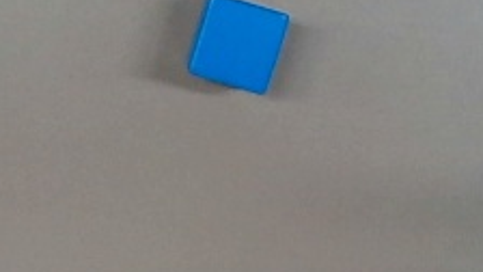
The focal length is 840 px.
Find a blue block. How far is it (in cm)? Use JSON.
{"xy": [238, 37], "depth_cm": 49.7}
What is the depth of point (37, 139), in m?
0.560
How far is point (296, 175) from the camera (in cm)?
56.9
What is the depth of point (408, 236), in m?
0.581
